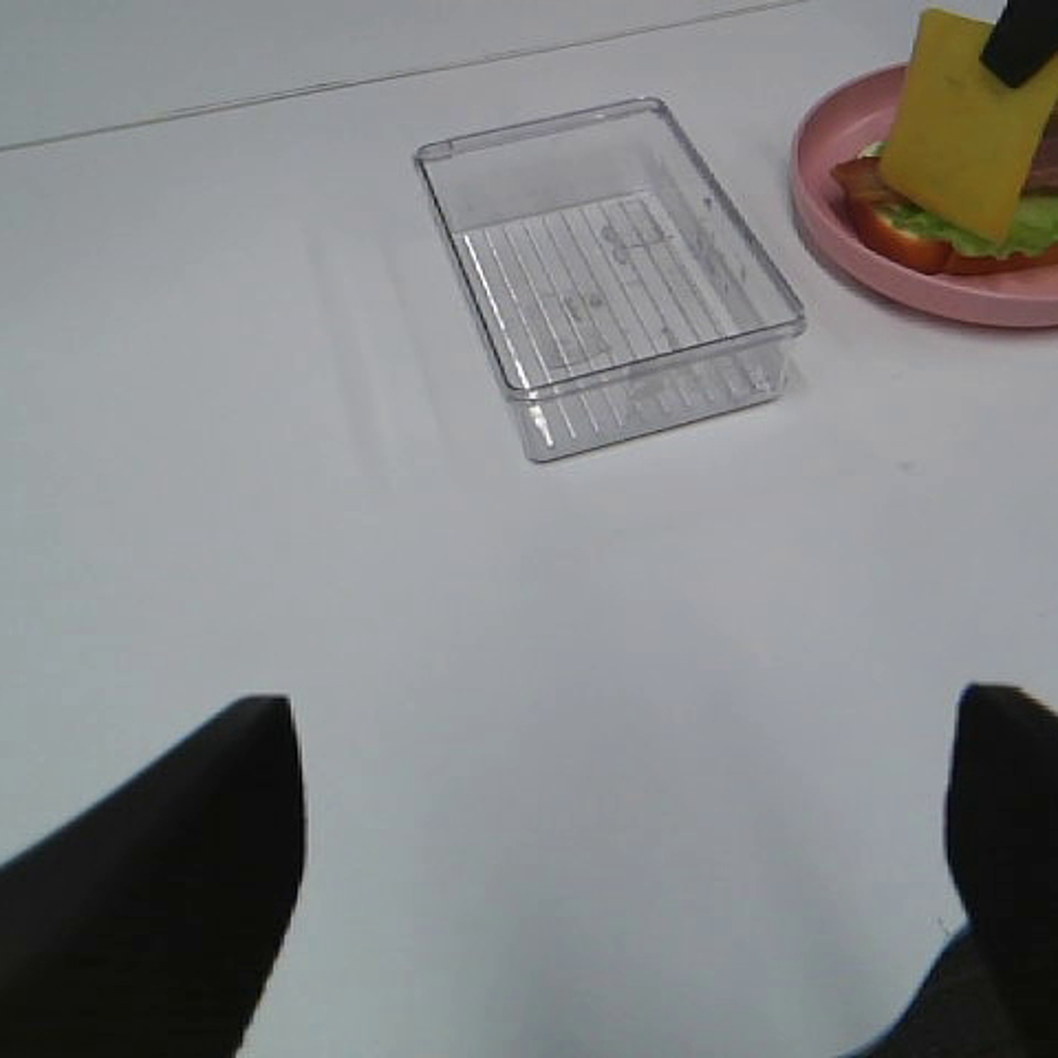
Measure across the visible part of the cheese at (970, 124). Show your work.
Actual size: about 6.8 cm
Edges: (900, 102), (1034, 145)
Size in pixels = sqrt((1034 - 900)^2 + (145 - 102)^2) = 141 px
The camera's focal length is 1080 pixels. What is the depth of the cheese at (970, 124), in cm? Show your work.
Distance from the camera = focal length * actual size / size in pixels = 1080 * 6.8 / 141 = 52.1 cm
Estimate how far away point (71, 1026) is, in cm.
7.2
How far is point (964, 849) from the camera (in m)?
0.117
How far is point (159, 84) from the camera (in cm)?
67.8
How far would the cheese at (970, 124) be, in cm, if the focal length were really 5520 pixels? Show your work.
Distance from the camera = focal length * actual size / size in pixels = 5520 * 6.8 / 141 = 266.2 cm
